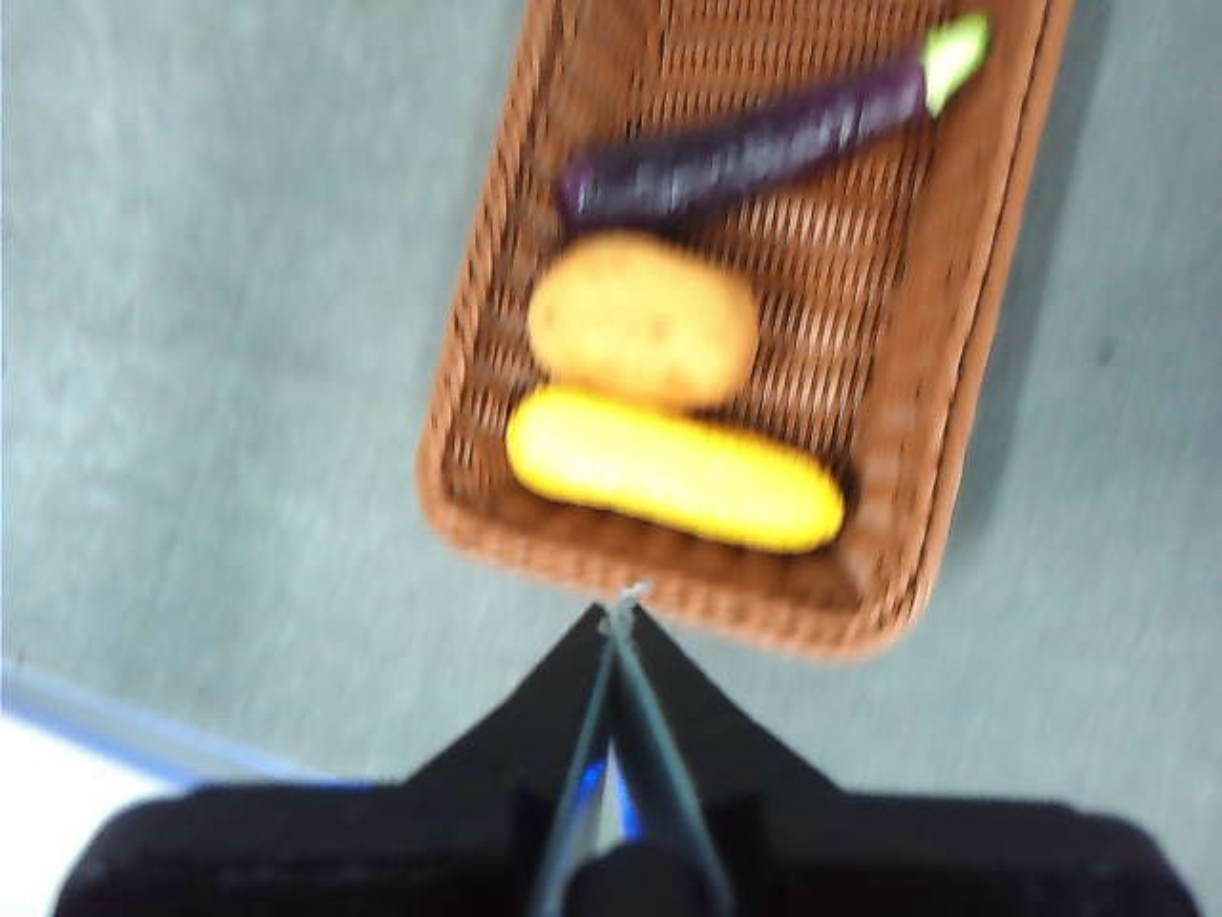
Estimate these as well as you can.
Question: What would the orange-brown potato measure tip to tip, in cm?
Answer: It comes to about 8.7 centimeters.

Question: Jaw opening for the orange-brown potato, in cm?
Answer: Around 5.9 centimeters across.

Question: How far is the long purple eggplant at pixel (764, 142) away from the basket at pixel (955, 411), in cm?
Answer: About 12.7 centimeters.

